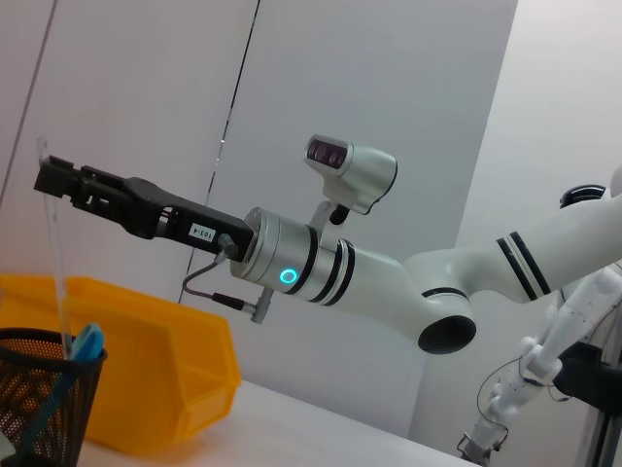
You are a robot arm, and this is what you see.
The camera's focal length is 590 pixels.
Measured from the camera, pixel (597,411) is 192.3 centimetres away.
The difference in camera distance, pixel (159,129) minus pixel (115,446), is 28.1 centimetres.
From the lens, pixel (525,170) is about 236.9 centimetres away.
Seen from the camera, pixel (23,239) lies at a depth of 63.1 centimetres.
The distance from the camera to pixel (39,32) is 58.6 centimetres.
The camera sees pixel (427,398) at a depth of 241.3 centimetres.
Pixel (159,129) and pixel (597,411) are 174.1 centimetres apart.
